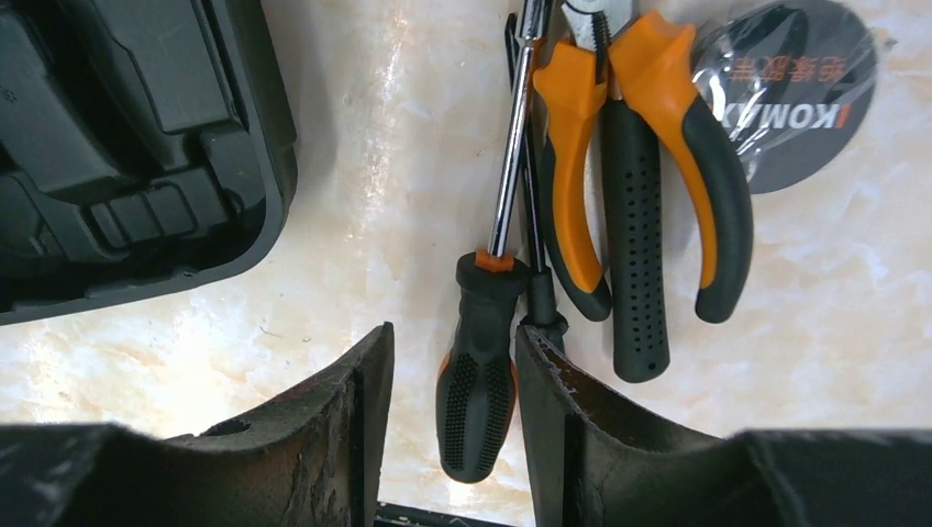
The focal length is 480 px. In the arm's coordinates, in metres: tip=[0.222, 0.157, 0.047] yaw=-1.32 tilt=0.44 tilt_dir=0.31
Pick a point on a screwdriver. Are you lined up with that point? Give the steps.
Screwdriver: pixel (477, 379)
Spot straight below the gripper: (455, 308)
Offset right in the image: about 0.007 m
Offset up in the image: about -0.025 m
Image right, in the arm's axes = (cos(yaw), sin(yaw)) = (cos(-1.32), sin(-1.32)) = (0.248, -0.969)
Image up, in the arm's axes = (-sin(yaw), cos(yaw)) = (0.969, 0.248)
Move = offset right * image right + offset up * image up = 0.007 * (0.248, -0.969) + (-0.025) * (0.969, 0.248) = (-0.022, -0.013) m
Target = tip + move = (0.222, 0.157) + (-0.022, -0.013) = (0.200, 0.144) m
Distance to move = sqrt((-0.022)^2 + (-0.013)^2) = 0.026 m
Lined up (within 0.02 m)? 0.026 >= 0.02, so no
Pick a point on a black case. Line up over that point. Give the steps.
Black case: pixel (150, 169)
Spot straight below the gripper: (455, 308)
Offset right in the image: about -0.096 m
Offset up in the image: about 0.046 m
Image right, in the arm's axes = (cos(yaw), sin(yaw)) = (cos(-1.32), sin(-1.32)) = (0.248, -0.969)
Image up, in the arm's axes = (-sin(yaw), cos(yaw)) = (0.969, 0.248)
Move = offset right * image right + offset up * image up = -0.096 * (0.248, -0.969) + 0.046 * (0.969, 0.248) = (0.021, 0.104) m
Target = tip + move = (0.222, 0.157) + (0.021, 0.104) = (0.243, 0.261) m
Distance to move = sqrt(0.021^2 + 0.104^2) = 0.106 m
Lined up to begin with (within 0.02 m)? 0.106 >= 0.02, so no
